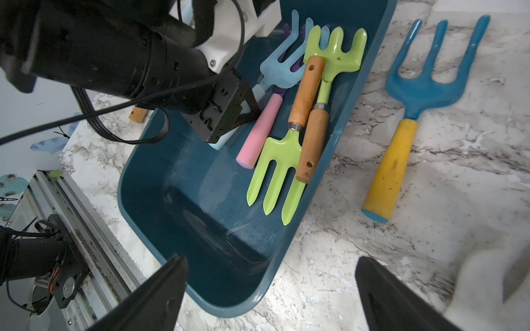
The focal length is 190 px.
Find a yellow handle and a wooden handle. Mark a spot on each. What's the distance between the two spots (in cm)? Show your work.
Yellow handle: pixel (381, 198), depth ≈ 17.5 cm
Wooden handle: pixel (312, 77), depth ≈ 21.7 cm
Offset in the image plane ≈ 13.6 cm
Depth offset = 21.7 - 17.5 = 4.2 cm
Distance = sqrt(offset in the image plane^2 + depth offset^2) = sqrt(13.6^2 + 4.2^2) = 14.2 cm
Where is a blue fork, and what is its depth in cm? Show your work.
Pixel: (422, 93)
Edge pixels: (376, 220), (447, 24)
Size in the image = sqrt((447 - 376)^2 + (220 - 24)^2) = 208 px
True size ≈ 21.5 cm
Depth = focal length * true size / size in the image = 190 * 21.5 / 208 = 19.6 cm
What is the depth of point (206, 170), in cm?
28.8
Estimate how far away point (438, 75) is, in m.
0.205
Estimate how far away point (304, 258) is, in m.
0.207
